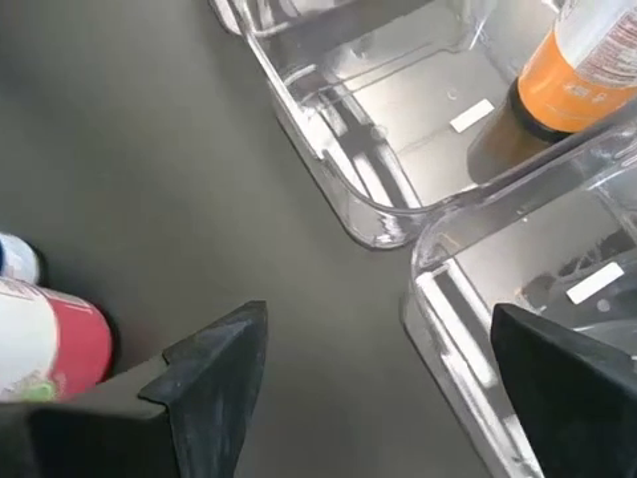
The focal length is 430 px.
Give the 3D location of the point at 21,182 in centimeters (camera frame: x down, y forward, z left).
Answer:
(-3.9, 30.4, 20.3)

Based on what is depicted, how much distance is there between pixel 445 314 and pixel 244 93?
20.8 centimetres

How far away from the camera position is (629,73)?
0.22 meters

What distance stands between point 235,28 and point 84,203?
6.61 inches

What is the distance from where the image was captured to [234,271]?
0.926 ft

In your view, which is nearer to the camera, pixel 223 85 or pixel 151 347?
pixel 151 347

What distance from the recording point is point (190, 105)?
31.5 centimetres

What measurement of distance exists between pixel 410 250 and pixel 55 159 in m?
0.25

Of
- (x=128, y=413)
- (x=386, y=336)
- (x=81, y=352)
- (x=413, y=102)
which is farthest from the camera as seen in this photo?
(x=413, y=102)

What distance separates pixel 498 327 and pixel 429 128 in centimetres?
22.7

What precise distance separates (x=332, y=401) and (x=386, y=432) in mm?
37

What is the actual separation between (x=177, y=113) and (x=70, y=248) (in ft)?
0.38

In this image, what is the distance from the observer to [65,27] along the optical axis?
33.8cm

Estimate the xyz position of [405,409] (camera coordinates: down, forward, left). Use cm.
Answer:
(10.3, 25.6, -5.3)

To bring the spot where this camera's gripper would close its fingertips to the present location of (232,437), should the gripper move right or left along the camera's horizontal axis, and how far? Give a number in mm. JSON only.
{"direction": "left", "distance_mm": 33}

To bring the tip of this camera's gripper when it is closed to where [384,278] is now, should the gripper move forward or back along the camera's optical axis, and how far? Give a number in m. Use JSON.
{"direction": "forward", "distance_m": 0.168}

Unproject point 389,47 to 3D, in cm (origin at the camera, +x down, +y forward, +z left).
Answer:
(-14.4, 32.1, -5.4)

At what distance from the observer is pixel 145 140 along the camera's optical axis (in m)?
0.31

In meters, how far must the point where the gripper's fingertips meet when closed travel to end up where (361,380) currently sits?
0.17

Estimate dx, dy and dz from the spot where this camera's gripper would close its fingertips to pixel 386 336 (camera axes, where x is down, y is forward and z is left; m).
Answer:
(0.042, 0.159, -0.026)

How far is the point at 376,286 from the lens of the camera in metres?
0.28

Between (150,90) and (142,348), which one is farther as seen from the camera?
(150,90)

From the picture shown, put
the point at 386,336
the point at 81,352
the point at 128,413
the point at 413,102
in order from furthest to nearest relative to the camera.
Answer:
the point at 413,102 → the point at 386,336 → the point at 81,352 → the point at 128,413

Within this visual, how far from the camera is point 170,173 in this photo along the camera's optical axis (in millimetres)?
302

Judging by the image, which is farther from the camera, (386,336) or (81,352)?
(386,336)

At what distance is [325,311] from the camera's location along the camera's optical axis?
0.27m

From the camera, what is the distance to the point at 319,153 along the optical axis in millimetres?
190
